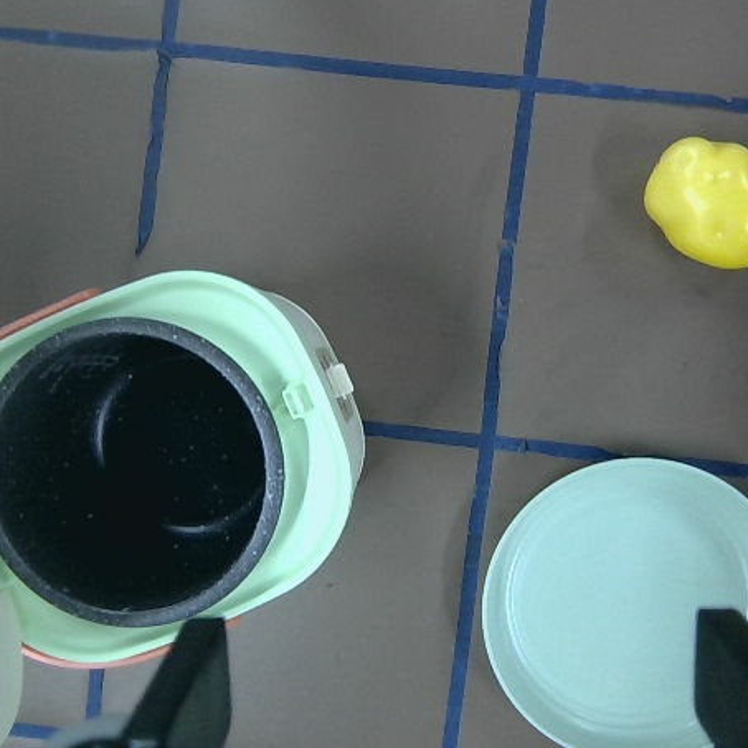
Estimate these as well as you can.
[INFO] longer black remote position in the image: not visible
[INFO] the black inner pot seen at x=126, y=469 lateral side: left
